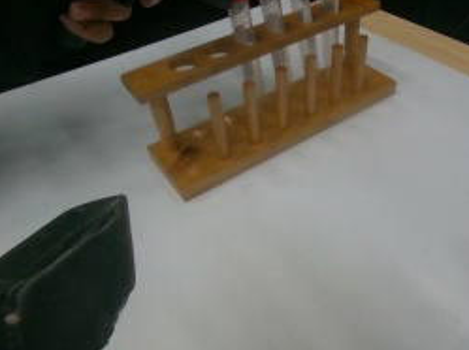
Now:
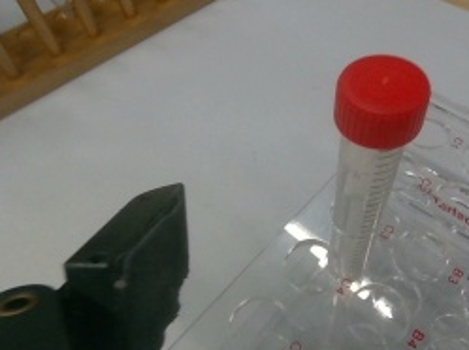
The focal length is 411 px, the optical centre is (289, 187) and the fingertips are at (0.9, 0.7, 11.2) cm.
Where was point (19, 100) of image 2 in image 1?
[224, 176]
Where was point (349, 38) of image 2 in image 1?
out of view
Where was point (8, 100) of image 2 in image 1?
[217, 176]
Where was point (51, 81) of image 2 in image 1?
[247, 163]
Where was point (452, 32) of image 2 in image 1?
out of view
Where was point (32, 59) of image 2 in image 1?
[236, 144]
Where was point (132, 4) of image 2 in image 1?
[314, 105]
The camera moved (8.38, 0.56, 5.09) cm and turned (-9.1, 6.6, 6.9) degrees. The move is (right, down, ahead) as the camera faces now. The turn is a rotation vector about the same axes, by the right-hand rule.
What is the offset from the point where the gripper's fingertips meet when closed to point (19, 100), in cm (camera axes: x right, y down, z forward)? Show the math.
Match in image 1: (224, 176)
Lens distortion: small
With the camera's turn undone = (224, 176) rotated by (9.1, -6.6, -6.9) degrees = (168, 120)
Parallax in x = 168 - 19 = 149 px
Pixels from centre = 168 - 289 = -121 px
Depth = (focal length * move right - pixels from centre * move ahead) / parallax = (411 * 8.38 - (-121) * 5.09) / 149 = (3444.18 - (-615.89)) / 149 = 4060.07 / 149 = 27.2 cm
Right of the camera = (x - centre x) * depth / focal length = (19 - 289) * 27.2 / 411 = -17.9 cm
Down from the camera = (y - centre y) * depth / focal length = (100 - 187) * 27.2 / 411 = -5.8 cm
From the fingertips = (right, down, depth) - fingertips = (-17.9, -5.8, 27.2) - (0.9, 0.7, 11.2) = (-18.8, -6.5, 16.0) cm
Between the fingers? no
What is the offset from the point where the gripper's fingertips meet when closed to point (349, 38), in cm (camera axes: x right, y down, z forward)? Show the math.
Match in image 1: out of view, so can't triangulate
Depth ≈ 30.6 cm
Right of the camera = (x - centre x) * depth / focal length = (349 - 289) * 30.6 / 411 = 4.5 cm
Down from the camera = (y - centre y) * depth / focal length = (38 - 187) * 30.6 / 411 = -11.1 cm
From the fingertips = (right, down, depth) - fingertips = (4.5, -11.1, 30.6) - (0.9, 0.7, 11.2) = (3.6, -11.8, 19.4) cm
Between the fingers? no
